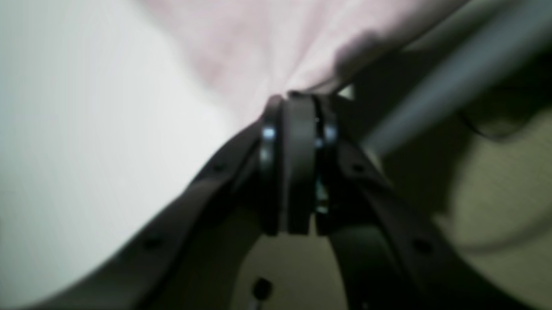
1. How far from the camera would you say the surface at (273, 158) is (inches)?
3.7 inches
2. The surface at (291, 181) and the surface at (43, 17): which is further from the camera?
the surface at (43, 17)
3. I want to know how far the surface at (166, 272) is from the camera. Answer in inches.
2.3 inches
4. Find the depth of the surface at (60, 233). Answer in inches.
11.8 inches
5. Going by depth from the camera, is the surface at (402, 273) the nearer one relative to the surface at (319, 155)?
yes
